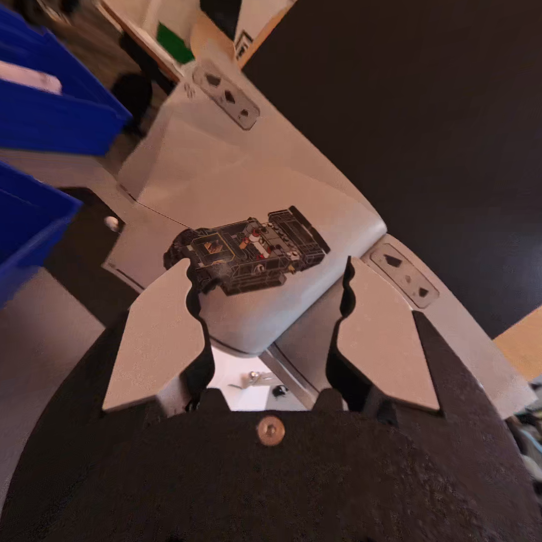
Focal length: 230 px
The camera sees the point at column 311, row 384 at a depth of 0.182 metres.
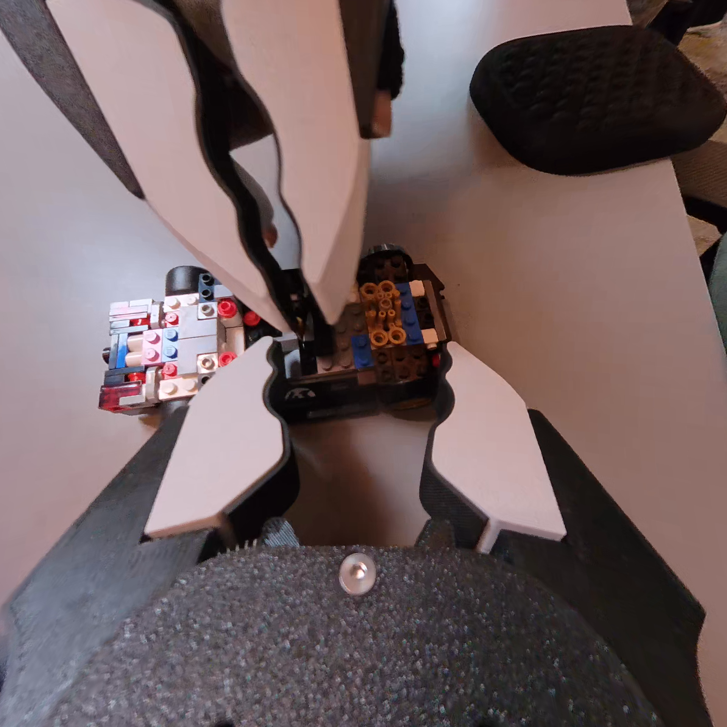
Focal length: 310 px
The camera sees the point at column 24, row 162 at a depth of 0.188 metres.
